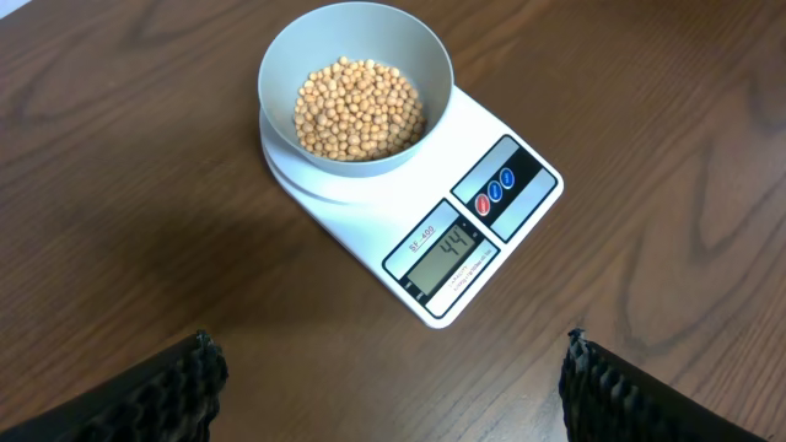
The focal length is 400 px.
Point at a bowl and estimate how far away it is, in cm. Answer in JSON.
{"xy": [359, 30], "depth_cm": 27.9}
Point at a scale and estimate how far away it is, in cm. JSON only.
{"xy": [432, 220], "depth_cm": 28.4}
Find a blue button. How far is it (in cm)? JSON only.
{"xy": [506, 173], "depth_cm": 29.9}
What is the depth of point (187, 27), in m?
0.357
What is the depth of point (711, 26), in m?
0.376
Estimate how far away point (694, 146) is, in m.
0.333
